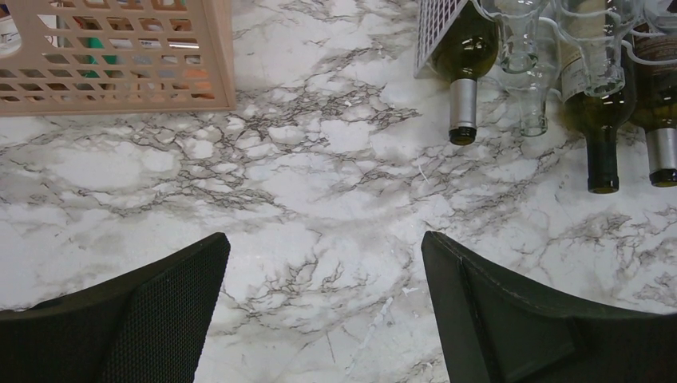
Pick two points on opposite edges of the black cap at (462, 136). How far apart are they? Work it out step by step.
Actual span ≈ 2.7 cm
Opposite edges: (449, 136), (475, 136)
Apparent span = 475 - 449 = 26 px
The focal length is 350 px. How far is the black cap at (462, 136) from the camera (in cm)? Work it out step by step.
Distance from the camera = focal length × actual span / apparent span = 350 × 2.7 / 26 = 36.3 cm
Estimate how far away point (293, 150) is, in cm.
38.2
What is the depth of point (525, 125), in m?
0.401
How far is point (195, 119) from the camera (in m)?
0.371
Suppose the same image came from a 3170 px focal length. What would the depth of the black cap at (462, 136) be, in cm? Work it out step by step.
Distance from the camera = focal length × actual span / apparent span = 3170 × 2.7 / 26 = 329.2 cm
